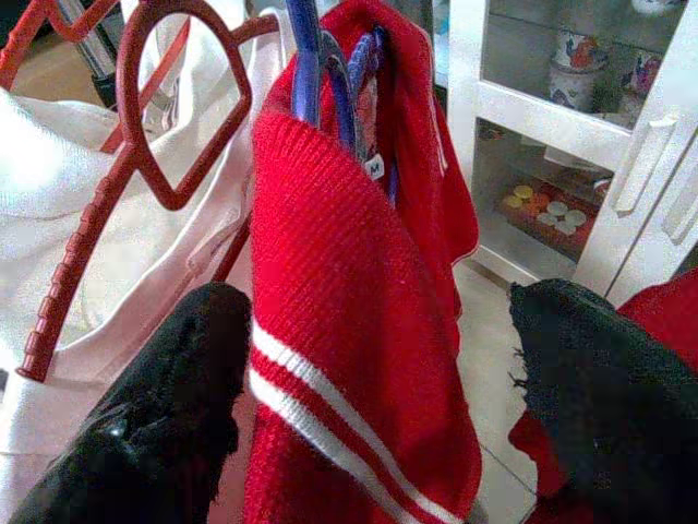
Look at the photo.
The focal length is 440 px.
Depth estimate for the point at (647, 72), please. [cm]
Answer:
52.6 cm
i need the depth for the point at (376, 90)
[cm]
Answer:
19.5 cm
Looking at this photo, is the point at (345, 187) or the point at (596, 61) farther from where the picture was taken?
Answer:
the point at (596, 61)
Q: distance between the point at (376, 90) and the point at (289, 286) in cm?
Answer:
14.9 cm
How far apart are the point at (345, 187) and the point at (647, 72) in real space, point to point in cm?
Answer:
61.4 cm
